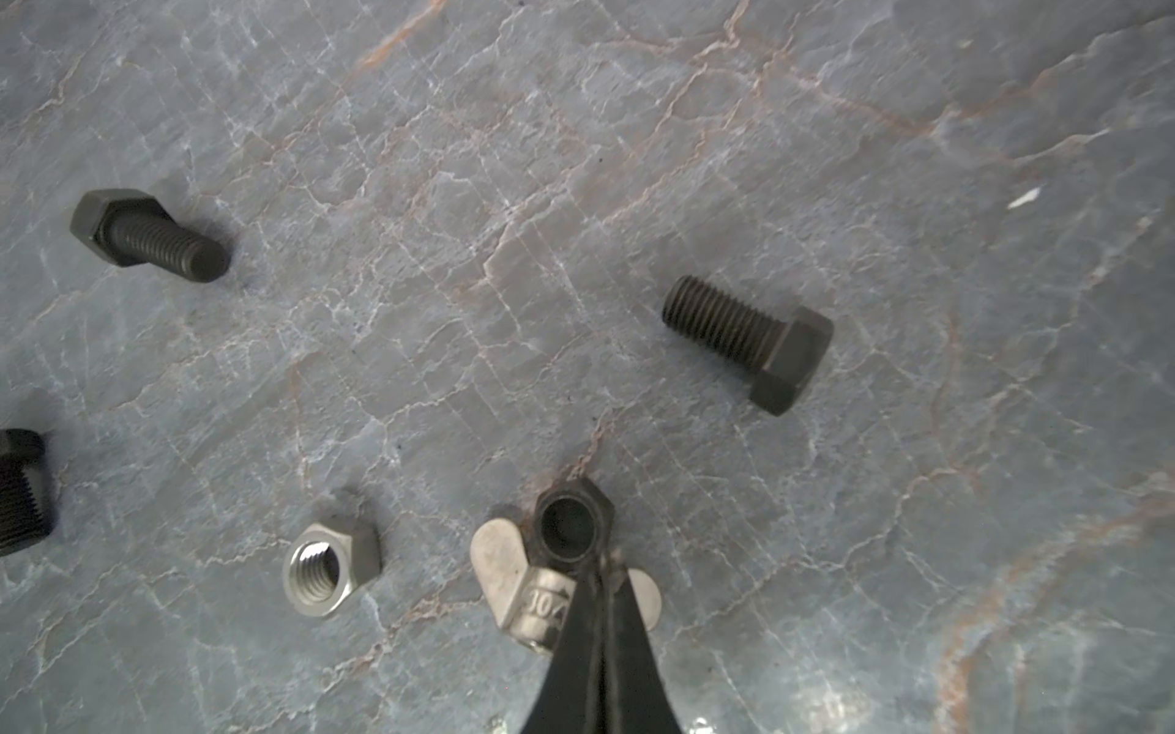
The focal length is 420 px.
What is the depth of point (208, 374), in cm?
15.3
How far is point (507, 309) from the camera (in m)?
0.135
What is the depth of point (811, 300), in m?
0.119
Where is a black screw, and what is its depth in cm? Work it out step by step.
Location: (777, 347)
Opposite edges: (672, 288), (812, 374)
Span in pixels = sqrt((812 - 672)^2 + (374 - 288)^2) = 164 px
Actual span ≈ 3.9 cm
Distance = focal length * actual span / span in pixels = 420 * 3.9 / 164 = 10.0 cm
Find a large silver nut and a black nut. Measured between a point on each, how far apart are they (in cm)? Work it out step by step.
Large silver nut: at (332, 561), depth ≈ 13.3 cm
Black nut: at (573, 511), depth ≈ 11.7 cm
Difference in the image plane ≈ 8.1 cm
Depth difference = 13.3 - 11.7 = 1.6 cm
Distance = sqrt(difference in the image plane^2 + depth difference^2) = sqrt(8.1^2 + 1.6^2) = 8.3 cm
